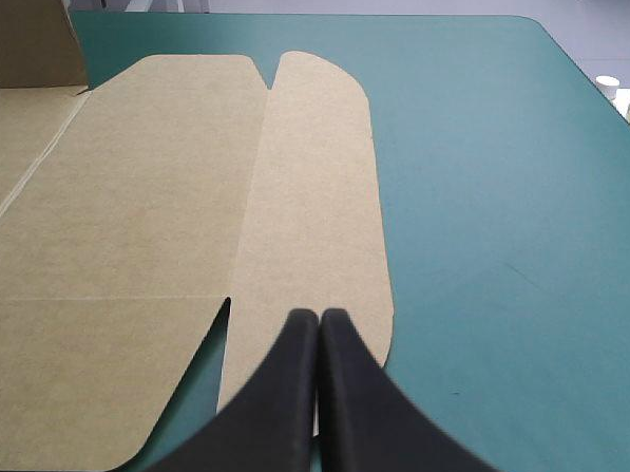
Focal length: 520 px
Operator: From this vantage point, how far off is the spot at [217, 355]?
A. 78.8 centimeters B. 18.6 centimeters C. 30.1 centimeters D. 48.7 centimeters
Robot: C
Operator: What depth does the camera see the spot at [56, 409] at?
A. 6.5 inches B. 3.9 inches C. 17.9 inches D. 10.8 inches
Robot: D
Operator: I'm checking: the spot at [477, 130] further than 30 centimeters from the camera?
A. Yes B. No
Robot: A
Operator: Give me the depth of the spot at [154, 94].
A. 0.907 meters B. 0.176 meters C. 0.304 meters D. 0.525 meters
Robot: D
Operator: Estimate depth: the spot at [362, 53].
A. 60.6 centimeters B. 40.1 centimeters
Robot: A
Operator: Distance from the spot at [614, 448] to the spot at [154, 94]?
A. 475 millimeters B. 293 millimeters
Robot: A
